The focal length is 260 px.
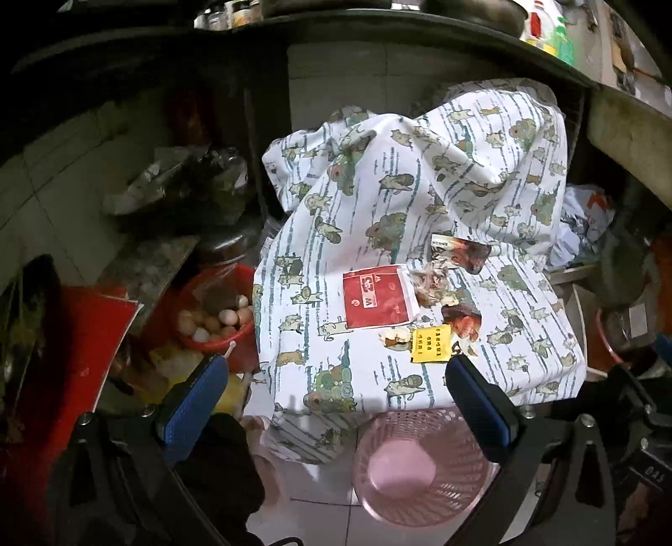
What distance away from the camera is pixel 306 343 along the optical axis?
36.7 centimetres

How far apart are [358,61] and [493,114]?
460mm

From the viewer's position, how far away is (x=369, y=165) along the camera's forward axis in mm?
324

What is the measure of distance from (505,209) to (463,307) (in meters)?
0.268

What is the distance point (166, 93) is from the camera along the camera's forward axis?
0.516m

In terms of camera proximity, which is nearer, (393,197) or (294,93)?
(393,197)

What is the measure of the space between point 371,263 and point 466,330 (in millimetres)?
203

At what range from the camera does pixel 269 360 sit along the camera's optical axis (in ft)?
1.175

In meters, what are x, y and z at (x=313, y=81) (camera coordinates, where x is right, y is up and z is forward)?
(-0.064, 0.602, 0.612)

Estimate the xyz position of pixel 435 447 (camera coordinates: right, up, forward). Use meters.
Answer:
(0.241, -0.397, 0.488)

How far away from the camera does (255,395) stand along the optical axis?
0.588m

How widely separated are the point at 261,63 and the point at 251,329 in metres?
0.614

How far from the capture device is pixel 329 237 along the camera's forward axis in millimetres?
411

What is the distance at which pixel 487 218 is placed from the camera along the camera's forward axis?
0.475 metres

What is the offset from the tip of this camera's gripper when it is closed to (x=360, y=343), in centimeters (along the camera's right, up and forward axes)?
(3.7, -5.7, 23.3)

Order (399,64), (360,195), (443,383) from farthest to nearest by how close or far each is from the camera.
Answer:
(399,64) > (360,195) > (443,383)

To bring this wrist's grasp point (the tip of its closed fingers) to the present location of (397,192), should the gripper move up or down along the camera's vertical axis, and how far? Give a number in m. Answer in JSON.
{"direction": "up", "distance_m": 0.164}

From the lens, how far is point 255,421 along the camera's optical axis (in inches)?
20.92

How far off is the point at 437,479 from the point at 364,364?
0.410 meters

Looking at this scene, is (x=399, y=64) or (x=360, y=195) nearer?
(x=360, y=195)

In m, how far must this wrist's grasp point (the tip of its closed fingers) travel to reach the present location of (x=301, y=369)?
0.229

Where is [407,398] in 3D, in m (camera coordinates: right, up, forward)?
(0.094, -0.153, 0.300)

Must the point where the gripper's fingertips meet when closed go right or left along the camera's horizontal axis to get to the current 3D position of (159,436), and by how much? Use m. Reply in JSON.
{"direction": "left", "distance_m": 0.053}

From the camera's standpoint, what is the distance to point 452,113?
1.243ft

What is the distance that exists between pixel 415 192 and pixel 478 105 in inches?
10.11

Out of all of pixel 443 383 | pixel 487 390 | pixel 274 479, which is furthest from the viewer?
pixel 274 479

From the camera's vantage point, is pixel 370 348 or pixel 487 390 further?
pixel 370 348
